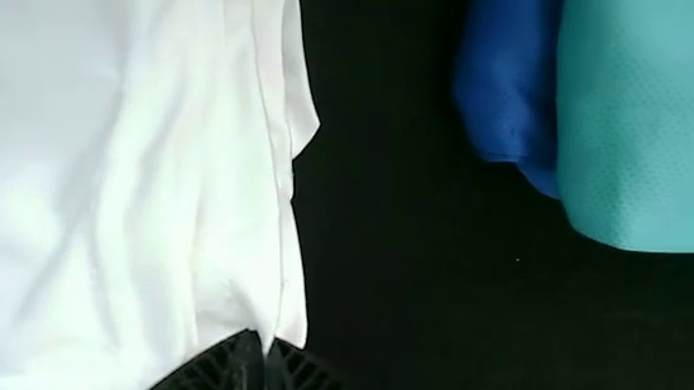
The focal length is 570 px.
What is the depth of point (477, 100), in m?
0.156
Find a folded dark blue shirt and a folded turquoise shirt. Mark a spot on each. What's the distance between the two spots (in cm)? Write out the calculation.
Folded dark blue shirt: pixel (511, 83), depth ≈ 15.1 cm
Folded turquoise shirt: pixel (632, 94), depth ≈ 12.9 cm
Gap across the image ≈ 2.1 cm
Depth gap = 15.1 - 12.9 = 2.2 cm
Total distance = sqrt(gap across the image^2 + depth gap^2) = sqrt(2.1^2 + 2.2^2) = 3.0 cm
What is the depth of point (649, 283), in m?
0.185
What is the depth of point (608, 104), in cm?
13.2
